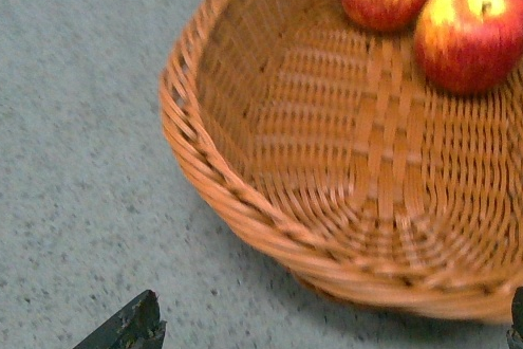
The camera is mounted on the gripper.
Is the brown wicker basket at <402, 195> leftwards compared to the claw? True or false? false
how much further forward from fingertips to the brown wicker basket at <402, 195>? ~12.9 centimetres
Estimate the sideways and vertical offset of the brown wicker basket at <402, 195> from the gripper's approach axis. 5.3 centimetres right and 4.3 centimetres down
